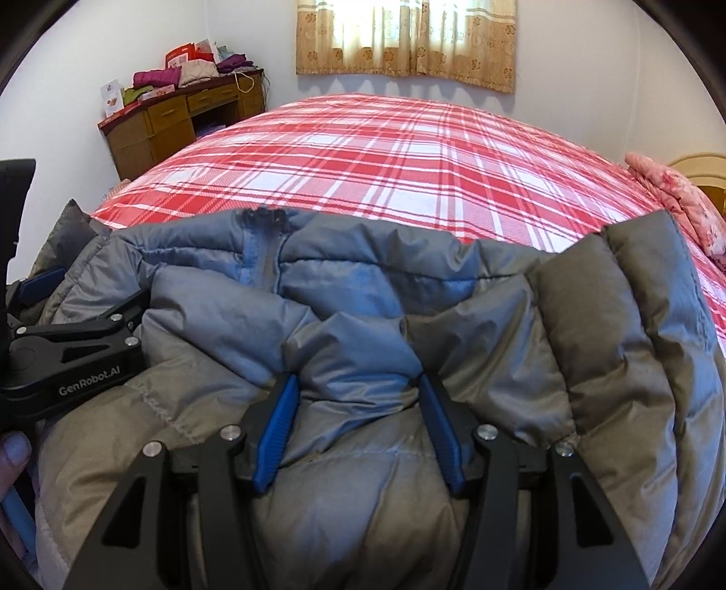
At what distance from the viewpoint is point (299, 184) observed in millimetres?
255

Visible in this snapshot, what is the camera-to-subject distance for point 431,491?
68 millimetres

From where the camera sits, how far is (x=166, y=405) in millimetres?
89

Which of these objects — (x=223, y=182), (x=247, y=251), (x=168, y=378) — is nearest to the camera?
(x=168, y=378)

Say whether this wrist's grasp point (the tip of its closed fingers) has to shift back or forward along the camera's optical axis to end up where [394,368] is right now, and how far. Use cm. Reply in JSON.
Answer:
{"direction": "back", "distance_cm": 2.1}

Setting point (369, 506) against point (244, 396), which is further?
point (244, 396)

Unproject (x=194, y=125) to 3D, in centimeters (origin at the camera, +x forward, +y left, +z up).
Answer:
(121.9, 94.5, 112.6)

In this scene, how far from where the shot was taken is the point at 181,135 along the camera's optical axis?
1082 mm

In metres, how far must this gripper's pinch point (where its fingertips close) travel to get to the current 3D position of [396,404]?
0.031

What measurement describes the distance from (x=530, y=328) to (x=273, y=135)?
481 mm

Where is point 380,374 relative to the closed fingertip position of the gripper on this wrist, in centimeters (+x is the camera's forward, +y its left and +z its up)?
(-2.2, -1.0, 1.2)

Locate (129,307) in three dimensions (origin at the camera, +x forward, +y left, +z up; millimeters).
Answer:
(130, 133, 2)

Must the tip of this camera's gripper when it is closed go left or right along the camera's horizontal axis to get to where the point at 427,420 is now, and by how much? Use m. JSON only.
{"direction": "right", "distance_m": 0.026}

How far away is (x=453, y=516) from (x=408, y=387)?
0.187 feet

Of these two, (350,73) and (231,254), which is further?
(350,73)

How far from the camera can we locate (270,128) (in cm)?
44.7

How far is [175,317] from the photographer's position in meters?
0.114

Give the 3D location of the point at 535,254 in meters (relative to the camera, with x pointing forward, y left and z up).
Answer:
(0.122, -0.096, 0.030)

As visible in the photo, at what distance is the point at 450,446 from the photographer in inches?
2.80

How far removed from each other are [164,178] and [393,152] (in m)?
0.333

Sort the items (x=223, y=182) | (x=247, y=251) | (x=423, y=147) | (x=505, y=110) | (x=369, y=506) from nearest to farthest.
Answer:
(x=369, y=506), (x=247, y=251), (x=223, y=182), (x=423, y=147), (x=505, y=110)

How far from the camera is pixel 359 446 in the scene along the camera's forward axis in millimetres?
88

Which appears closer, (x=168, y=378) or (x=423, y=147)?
(x=168, y=378)

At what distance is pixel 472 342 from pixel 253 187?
0.849ft

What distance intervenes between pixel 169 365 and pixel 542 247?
0.263 metres

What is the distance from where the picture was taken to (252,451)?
0.068 m

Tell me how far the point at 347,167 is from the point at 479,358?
25.9 cm
